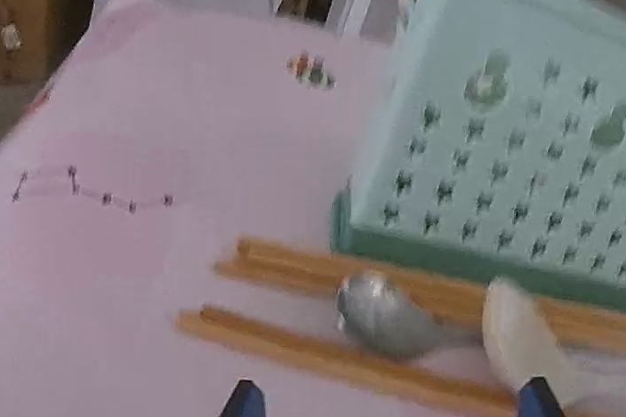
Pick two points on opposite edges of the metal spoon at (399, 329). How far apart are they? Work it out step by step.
Real span ≈ 2.6 cm
Edge pixels: (383, 358), (415, 303)
Span in the image = √((415 - 383)² + (358 - 303)²) = 64 px
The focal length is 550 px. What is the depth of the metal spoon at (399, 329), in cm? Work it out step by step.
Distance = focal length × real span / span in the image = 550 × 2.6 / 64 = 22.3 cm
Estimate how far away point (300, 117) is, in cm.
34.1
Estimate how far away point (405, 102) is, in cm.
20.4
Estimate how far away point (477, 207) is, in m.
0.240
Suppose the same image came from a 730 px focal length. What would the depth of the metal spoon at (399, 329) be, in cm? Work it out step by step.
Distance = focal length × real span / span in the image = 730 × 2.6 / 64 = 29.7 cm
